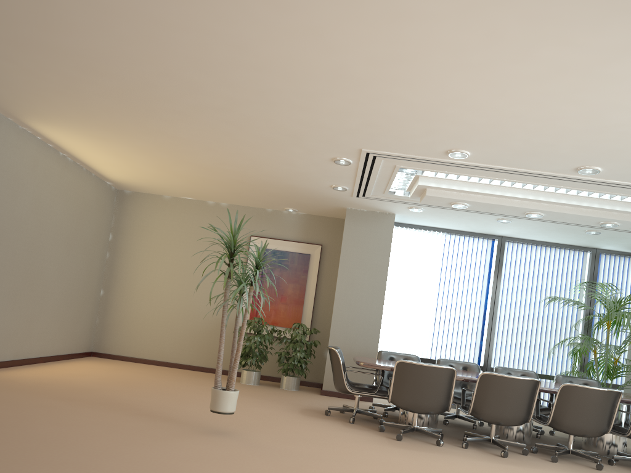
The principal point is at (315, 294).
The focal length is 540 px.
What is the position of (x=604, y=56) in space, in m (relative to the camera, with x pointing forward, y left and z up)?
(3.46, -1.84, 1.52)

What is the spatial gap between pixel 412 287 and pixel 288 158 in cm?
383

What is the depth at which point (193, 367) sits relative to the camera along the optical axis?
378 inches

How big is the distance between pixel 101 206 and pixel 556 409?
25.1 feet

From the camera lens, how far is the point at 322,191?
7936 mm

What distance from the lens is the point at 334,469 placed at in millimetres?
4243

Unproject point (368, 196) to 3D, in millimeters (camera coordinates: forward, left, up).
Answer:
(7803, -757, 1410)

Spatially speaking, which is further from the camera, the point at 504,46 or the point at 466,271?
the point at 466,271

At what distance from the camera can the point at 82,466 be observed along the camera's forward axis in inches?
137

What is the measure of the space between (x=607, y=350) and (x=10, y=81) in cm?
808

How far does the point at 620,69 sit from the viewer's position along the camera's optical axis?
11.8 ft

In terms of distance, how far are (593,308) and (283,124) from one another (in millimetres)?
6648

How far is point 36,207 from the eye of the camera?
7328 mm

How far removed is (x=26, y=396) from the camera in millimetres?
5442

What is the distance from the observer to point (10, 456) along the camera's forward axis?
138 inches

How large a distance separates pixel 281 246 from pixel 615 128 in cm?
606

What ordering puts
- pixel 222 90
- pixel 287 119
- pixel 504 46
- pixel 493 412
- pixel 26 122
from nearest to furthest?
pixel 504 46, pixel 222 90, pixel 287 119, pixel 493 412, pixel 26 122

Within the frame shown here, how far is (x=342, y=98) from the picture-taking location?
4632 millimetres

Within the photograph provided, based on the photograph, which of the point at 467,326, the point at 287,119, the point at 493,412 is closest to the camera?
the point at 287,119

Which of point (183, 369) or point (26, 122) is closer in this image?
point (26, 122)

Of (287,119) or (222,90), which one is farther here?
(287,119)

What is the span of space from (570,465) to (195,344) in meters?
6.30

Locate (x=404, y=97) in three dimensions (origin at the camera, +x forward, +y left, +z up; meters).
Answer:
(4.45, -0.73, 1.61)
